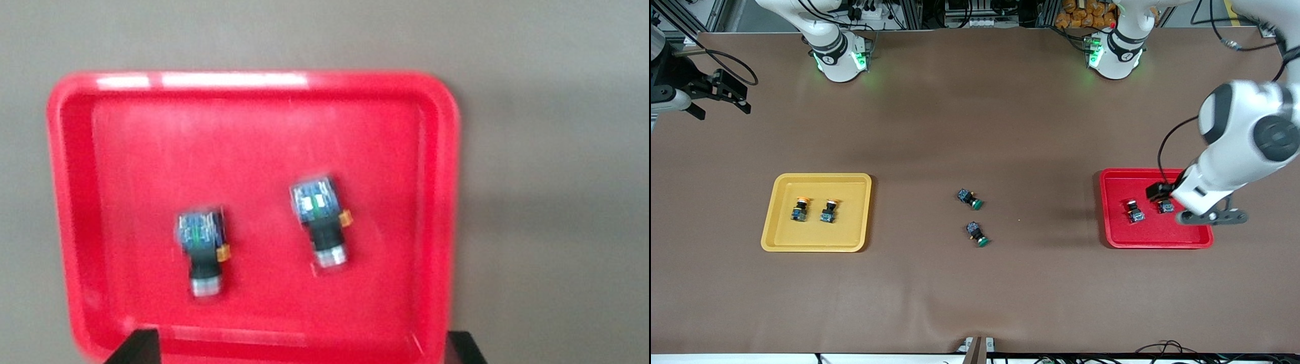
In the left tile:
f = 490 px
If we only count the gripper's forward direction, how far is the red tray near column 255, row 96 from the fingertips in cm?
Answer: 24.8 cm
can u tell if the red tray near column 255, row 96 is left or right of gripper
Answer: Left
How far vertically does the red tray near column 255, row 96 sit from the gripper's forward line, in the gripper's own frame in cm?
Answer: Up by 10.8 cm
